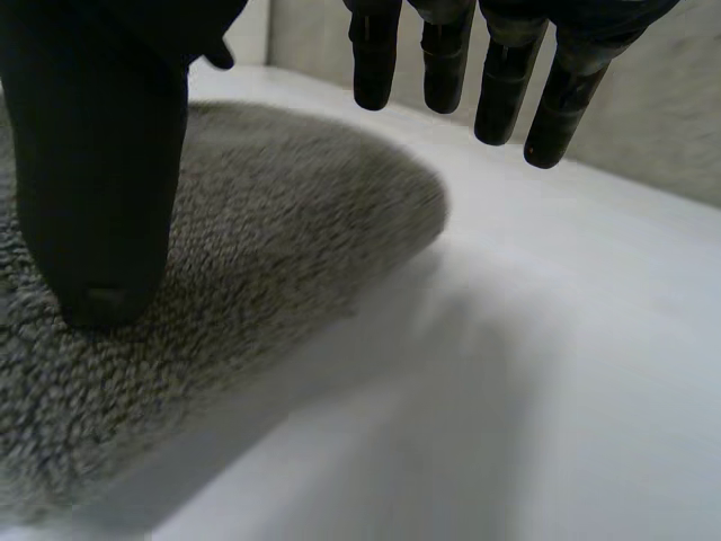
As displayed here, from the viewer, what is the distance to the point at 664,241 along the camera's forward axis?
0.362 meters

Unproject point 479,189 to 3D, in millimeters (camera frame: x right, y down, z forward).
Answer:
(108, -68, 390)

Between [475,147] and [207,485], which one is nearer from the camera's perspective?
[207,485]

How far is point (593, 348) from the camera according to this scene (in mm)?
211

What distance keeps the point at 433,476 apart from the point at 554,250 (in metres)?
0.213

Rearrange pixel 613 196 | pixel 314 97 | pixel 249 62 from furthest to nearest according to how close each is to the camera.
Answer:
pixel 249 62, pixel 314 97, pixel 613 196

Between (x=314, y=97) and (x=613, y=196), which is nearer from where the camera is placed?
(x=613, y=196)

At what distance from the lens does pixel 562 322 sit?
0.226m

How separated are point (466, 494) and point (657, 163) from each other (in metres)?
0.550

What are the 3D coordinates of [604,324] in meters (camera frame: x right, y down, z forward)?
(0.130, 0.030, 0.232)

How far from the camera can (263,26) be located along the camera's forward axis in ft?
2.737

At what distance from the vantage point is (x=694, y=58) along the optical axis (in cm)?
48.2

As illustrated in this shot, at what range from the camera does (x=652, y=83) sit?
512mm

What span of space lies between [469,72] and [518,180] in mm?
283

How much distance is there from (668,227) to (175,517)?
449 mm

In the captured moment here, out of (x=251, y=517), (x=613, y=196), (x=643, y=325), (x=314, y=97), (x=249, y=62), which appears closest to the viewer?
(x=251, y=517)

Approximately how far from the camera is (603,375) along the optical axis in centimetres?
19.4

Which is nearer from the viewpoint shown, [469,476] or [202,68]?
[469,476]

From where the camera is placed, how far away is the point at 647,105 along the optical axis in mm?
521

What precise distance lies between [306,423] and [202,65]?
724mm

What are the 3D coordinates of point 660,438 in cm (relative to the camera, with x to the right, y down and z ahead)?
(11.5, 6.5, 16.7)

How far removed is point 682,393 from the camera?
0.192 meters

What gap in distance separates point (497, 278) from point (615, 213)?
0.224 meters
